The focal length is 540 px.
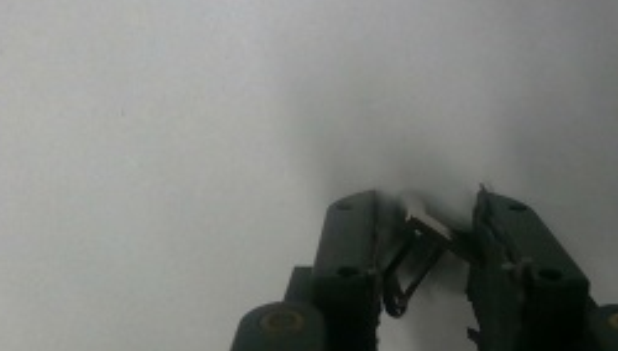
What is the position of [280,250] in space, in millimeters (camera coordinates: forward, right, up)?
(109, -5, -15)

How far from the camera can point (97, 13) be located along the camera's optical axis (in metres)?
0.103

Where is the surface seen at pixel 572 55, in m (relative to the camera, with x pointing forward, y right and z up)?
(0.093, 0.047, 0.022)

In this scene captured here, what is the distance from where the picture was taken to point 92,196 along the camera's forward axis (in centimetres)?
11.2

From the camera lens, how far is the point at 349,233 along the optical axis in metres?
0.080

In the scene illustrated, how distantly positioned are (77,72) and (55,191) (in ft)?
0.079

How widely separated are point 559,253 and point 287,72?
0.057m

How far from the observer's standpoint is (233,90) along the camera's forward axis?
103 millimetres

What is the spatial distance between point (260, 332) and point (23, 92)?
0.232 feet

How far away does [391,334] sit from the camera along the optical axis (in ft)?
0.364

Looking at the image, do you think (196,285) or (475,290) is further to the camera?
(196,285)

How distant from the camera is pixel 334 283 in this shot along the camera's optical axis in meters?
0.072

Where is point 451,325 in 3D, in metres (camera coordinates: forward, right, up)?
(0.109, 0.030, -0.031)

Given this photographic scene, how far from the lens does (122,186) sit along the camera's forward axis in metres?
0.110

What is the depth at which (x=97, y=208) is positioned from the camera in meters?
0.112

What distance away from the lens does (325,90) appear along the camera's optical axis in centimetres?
10.1

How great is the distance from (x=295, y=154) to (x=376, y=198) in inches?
0.70

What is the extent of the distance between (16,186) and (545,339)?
0.334 feet

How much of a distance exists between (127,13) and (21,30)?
2.0 centimetres
